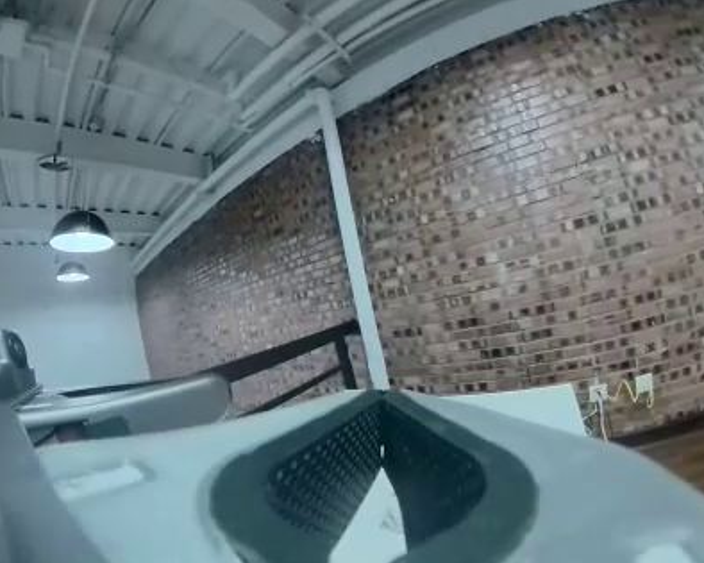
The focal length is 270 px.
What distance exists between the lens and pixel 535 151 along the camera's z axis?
106.6 centimetres

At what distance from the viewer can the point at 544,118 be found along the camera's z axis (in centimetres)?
101.2

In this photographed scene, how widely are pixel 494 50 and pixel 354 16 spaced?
2.809 ft

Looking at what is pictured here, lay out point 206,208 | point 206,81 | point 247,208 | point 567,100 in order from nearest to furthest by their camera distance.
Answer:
point 567,100 < point 206,81 < point 247,208 < point 206,208

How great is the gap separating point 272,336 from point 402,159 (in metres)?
1.737

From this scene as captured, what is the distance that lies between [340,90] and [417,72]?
1.974ft

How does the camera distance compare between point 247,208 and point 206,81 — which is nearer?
point 206,81

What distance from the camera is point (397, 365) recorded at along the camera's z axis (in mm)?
1623

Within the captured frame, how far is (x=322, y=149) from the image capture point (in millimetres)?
1833

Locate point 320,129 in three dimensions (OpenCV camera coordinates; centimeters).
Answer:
(-25.2, -111.5, 182.4)

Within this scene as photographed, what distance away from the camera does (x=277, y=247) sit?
2.153 metres

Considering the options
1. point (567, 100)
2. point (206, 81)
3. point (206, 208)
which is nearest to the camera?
point (567, 100)

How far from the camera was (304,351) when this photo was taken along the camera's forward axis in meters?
1.382

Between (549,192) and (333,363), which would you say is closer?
(549,192)

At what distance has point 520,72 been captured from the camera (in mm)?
1029

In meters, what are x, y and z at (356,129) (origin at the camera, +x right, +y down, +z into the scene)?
(0.013, -1.017, 1.652)

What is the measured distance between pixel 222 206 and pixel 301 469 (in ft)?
9.844

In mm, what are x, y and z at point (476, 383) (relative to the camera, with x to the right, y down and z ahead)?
(667, 573, 1356)

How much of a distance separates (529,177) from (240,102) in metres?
2.067

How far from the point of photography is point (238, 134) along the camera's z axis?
2.512 m

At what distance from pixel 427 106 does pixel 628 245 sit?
1.313 m

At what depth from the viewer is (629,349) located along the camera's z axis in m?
0.890

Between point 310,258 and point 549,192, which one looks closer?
point 549,192
